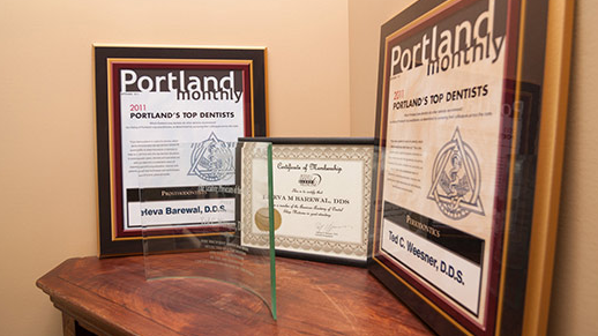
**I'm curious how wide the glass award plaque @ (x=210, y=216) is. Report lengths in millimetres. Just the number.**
200

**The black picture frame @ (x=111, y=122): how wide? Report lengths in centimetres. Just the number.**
31.8

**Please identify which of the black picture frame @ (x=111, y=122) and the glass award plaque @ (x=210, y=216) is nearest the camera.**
glass award plaque

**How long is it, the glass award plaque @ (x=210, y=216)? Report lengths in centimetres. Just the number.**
29.2

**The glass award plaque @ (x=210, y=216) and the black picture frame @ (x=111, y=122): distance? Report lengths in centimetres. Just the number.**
26.6

